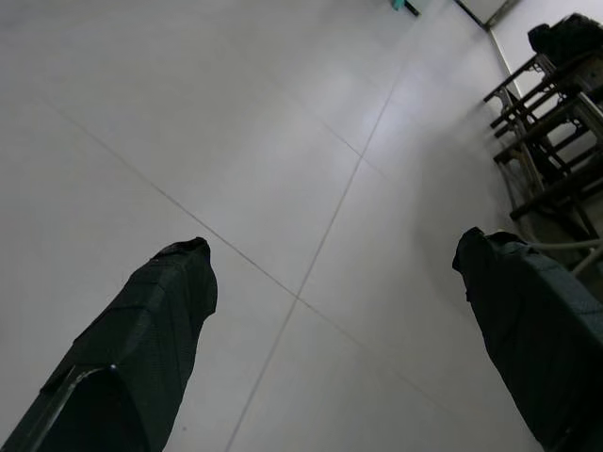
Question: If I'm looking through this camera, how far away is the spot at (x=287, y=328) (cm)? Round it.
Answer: 65 centimeters

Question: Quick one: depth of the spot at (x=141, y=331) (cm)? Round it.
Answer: 6 centimeters

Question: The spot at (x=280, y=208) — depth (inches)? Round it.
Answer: 31 inches

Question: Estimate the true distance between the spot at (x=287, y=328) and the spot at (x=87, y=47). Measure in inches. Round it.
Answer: 26 inches

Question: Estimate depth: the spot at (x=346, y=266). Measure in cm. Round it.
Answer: 81 centimeters

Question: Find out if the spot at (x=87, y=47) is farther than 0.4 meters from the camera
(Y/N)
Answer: Y

